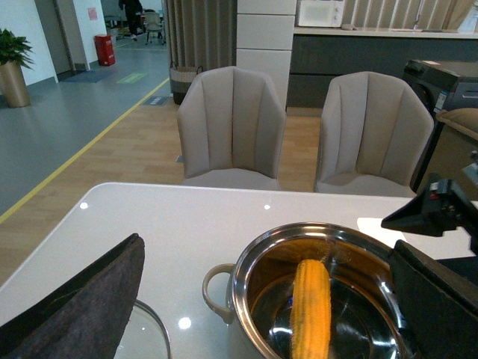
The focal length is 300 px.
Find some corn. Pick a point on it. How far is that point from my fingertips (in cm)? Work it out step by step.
Where the fingertips would meet: pixel (264, 246), depth: about 10.2 cm
Corn: pixel (310, 303), depth: about 34.0 cm
Forward = object depth - fingertip depth = 34.0 - 10.2 = 23.8 cm
Right of the fingertips: about 7.4 cm
Down from the fingertips: about 11.5 cm
Distance = sqrt(forward^2 + right^2 + down^2) = sqrt(23.8^2 + 7.4^2 + 11.5^2) = 27.4 cm
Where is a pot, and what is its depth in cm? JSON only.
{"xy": [243, 300], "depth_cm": 34.4}
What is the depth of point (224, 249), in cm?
60.5
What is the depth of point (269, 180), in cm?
142.0
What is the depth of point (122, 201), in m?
0.75
